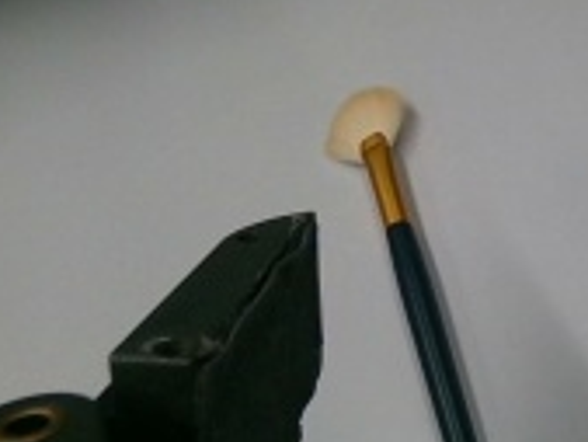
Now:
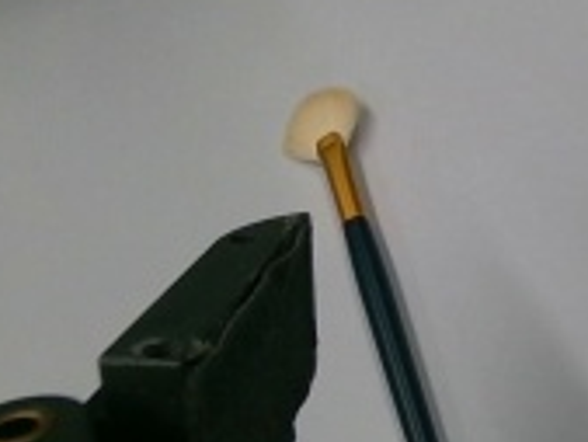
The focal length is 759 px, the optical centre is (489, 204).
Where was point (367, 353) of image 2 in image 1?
[407, 361]
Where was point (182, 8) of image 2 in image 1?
[228, 6]
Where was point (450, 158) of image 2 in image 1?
[497, 159]
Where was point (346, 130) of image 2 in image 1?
[390, 130]
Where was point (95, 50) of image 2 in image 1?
[141, 48]
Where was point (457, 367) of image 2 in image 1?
[502, 379]
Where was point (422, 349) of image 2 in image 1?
[465, 359]
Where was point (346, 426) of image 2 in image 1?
[383, 438]
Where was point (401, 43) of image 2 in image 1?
[448, 41]
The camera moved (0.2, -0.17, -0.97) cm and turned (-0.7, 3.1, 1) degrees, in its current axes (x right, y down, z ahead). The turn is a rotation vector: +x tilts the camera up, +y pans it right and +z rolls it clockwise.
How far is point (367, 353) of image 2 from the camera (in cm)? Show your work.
Same point in image 1: (407, 361)
Lens distortion: small
Corrected for the turn = (407, 361) rotated by (0.7, -3.1, -1) degrees = (368, 354)
Disparity in x = 368 − 367 = 1 px, too small to triangulate
Estimated depth ≈ 18.3 cm
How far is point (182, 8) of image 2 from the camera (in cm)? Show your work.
Same point in image 1: (228, 6)
Lens distortion: small
Corrected for the turn = (228, 6) rotated by (0.7, -3.1, -1) degrees = (177, -3)
Disparity in y = -3 − 8 = -11 px
Pixels from centre = -3 − 204 = -207 px
Depth = (focal length × move down − pixels from centre × move ahead) ÷ disparity = (759 × (-0.17) − (-207) × (-0.97)) ÷ (-11) = (-129.03 − 200.79) ÷ (-11) = -329.82 ÷ (-11) = 30.0 cm
